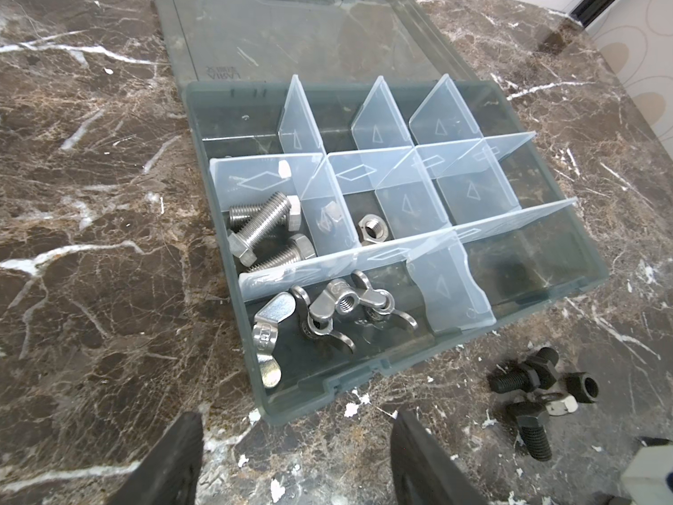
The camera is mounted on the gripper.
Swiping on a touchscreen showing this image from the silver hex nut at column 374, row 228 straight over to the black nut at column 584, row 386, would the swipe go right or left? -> right
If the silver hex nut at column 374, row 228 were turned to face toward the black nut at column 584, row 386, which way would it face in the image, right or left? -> right
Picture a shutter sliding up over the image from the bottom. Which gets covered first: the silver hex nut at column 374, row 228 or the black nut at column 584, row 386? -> the black nut
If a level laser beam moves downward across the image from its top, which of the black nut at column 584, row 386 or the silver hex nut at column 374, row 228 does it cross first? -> the silver hex nut
